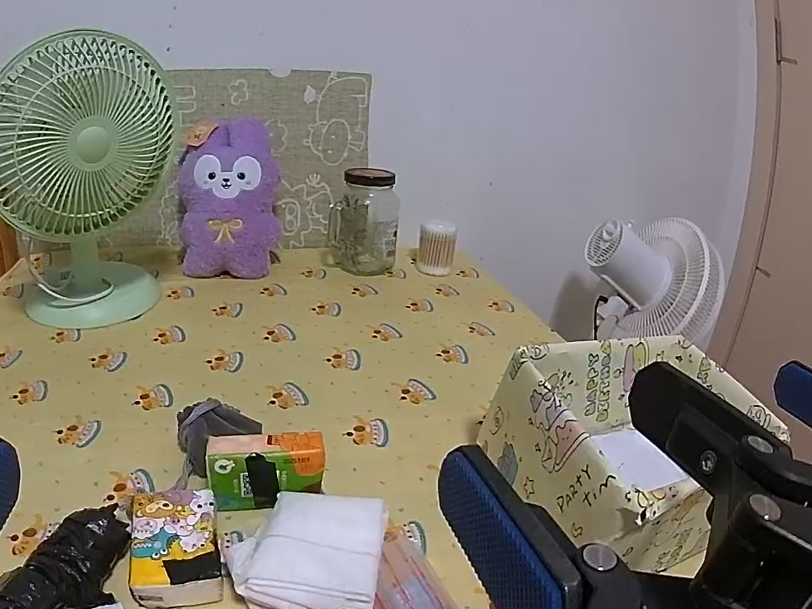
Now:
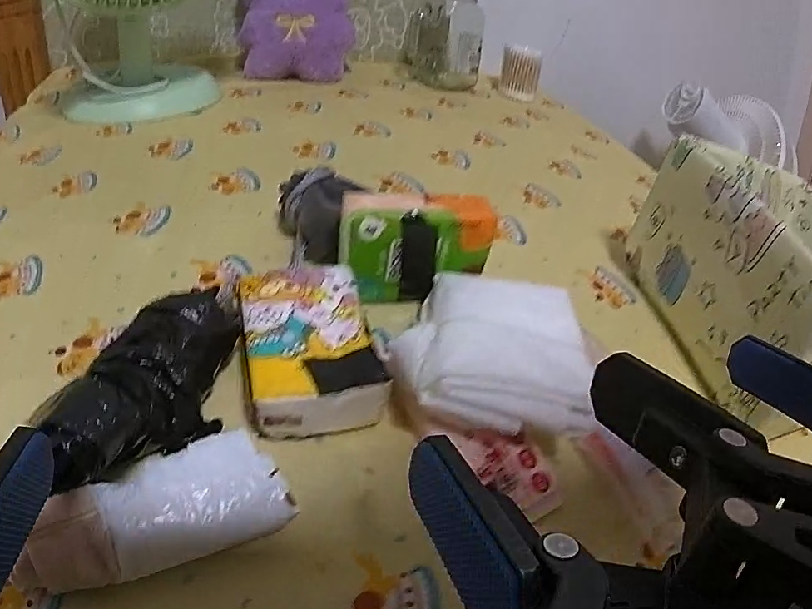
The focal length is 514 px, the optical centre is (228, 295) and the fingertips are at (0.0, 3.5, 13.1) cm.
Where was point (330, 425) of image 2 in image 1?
[185, 601]
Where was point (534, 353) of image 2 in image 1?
[326, 561]
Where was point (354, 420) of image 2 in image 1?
[201, 598]
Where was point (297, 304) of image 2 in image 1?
[168, 520]
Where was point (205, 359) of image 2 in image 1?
[104, 556]
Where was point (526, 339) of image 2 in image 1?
[323, 550]
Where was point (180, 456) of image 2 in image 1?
out of view
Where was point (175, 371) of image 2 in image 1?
[82, 563]
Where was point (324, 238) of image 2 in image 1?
[201, 462]
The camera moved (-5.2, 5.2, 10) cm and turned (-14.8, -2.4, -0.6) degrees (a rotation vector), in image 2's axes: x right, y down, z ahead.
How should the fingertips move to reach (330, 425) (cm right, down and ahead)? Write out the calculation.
Match in image 1: (185, 601)
Lens distortion: too large to triangulate
Depth ≈ 18.2 cm
Right of the camera ≈ 3.8 cm
Down from the camera ≈ 4.8 cm
From the fingertips = (right, down, depth) - fingertips = (3.8, 4.8, 18.2) - (0.0, 3.5, 13.1) = (3.8, 1.3, 5.1) cm
Between the fingers? no
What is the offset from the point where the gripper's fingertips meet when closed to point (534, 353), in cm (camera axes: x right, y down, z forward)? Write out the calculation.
Match in image 1: (326, 561)
Lens distortion: too large to triangulate
Depth ≈ 16.2 cm
Right of the camera ≈ 11.1 cm
Down from the camera ≈ 2.1 cm
From the fingertips = (right, down, depth) - fingertips = (11.1, 2.1, 16.2) - (0.0, 3.5, 13.1) = (11.1, -1.4, 3.1) cm
Between the fingers? no
